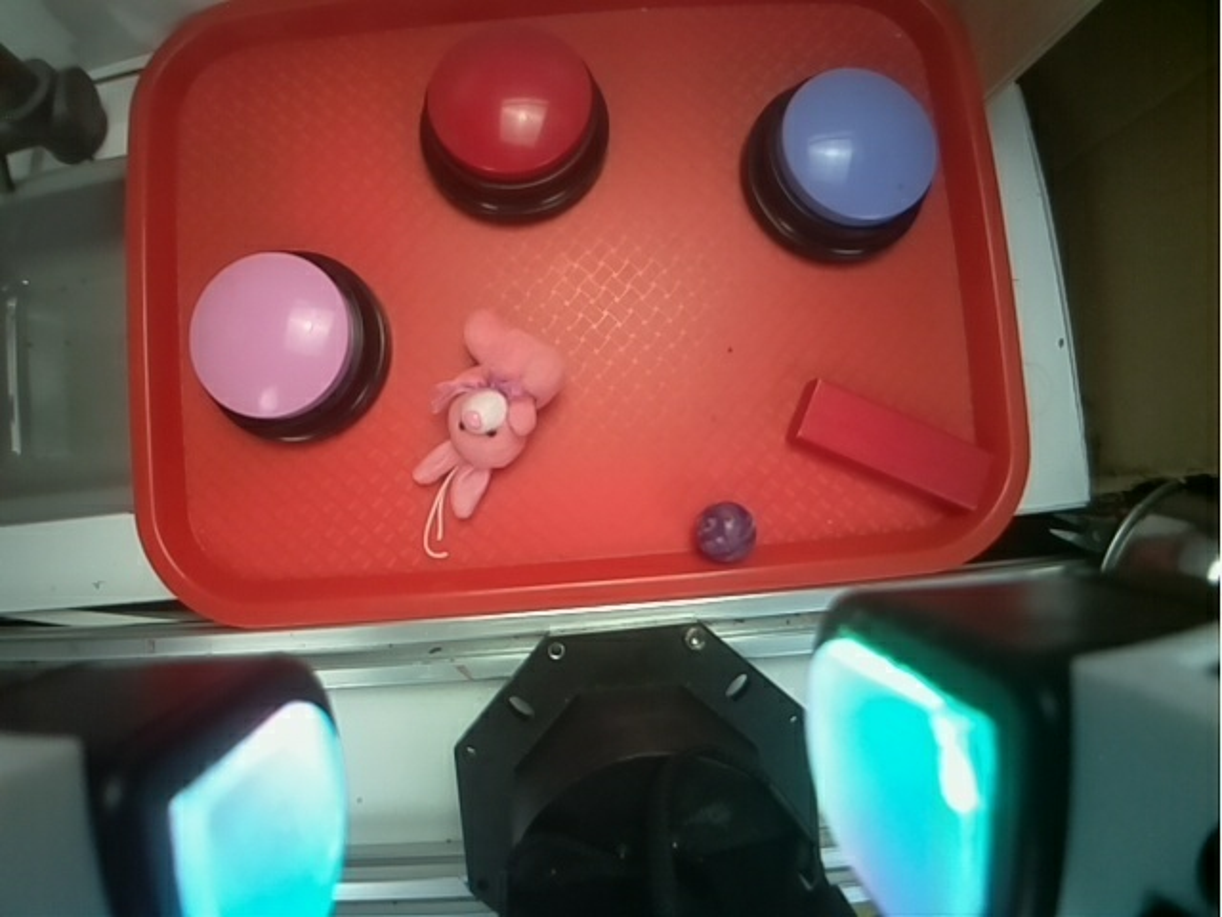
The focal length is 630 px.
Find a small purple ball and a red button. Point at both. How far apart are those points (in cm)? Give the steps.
Small purple ball: at (724, 532), depth ≈ 27.2 cm
Red button: at (510, 107), depth ≈ 25.5 cm
Difference in the image plane ≈ 19.9 cm
Depth difference = 27.2 - 25.5 = 1.7 cm
Total distance = √(difference in the image plane² + depth difference²) = √(19.9² + 1.7²) = 20.0 cm
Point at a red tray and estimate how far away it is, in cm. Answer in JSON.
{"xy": [631, 344], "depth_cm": 28.9}
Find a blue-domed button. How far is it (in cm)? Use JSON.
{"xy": [844, 155], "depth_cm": 25.9}
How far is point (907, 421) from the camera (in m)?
0.279
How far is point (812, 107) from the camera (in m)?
0.260
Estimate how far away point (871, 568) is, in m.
0.277
